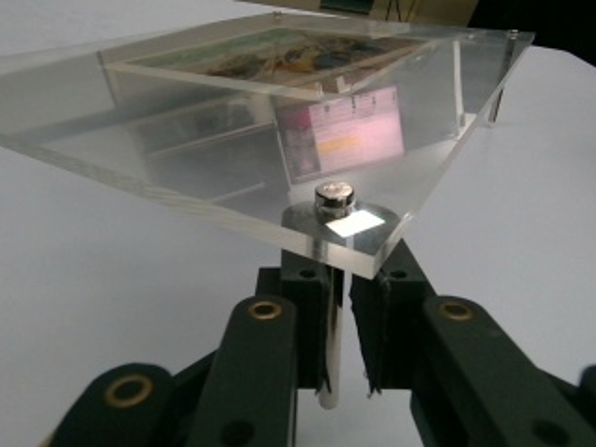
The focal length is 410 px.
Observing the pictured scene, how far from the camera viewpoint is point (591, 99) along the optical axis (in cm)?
47.4

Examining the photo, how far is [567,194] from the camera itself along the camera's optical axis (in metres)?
0.29

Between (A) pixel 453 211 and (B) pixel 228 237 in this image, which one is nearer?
(B) pixel 228 237

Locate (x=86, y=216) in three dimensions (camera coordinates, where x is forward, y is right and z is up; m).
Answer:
(0.174, -0.092, 0.003)

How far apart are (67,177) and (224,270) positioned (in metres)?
0.09

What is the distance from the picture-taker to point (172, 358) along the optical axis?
0.14 m

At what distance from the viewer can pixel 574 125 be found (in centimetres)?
39.4

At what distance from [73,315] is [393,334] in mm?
116

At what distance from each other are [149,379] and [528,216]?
0.26 meters

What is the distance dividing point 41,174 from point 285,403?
0.19m

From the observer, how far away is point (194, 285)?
0.528 ft

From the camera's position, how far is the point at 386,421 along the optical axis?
0.451ft

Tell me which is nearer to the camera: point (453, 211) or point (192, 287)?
point (192, 287)

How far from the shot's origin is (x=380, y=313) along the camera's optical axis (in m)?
0.08

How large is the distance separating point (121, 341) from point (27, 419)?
33 millimetres

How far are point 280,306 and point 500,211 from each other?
0.726 ft

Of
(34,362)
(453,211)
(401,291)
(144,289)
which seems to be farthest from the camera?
(453,211)

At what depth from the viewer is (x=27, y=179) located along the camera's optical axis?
182 mm

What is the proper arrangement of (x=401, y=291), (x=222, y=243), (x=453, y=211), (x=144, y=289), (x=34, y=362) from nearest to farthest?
(x=401, y=291) → (x=34, y=362) → (x=144, y=289) → (x=222, y=243) → (x=453, y=211)

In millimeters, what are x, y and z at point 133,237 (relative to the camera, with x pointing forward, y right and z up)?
(172, -70, -6)

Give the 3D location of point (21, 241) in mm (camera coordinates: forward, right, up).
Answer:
(158, -109, -7)

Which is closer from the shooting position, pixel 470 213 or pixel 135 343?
pixel 135 343

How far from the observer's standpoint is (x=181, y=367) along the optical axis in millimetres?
135
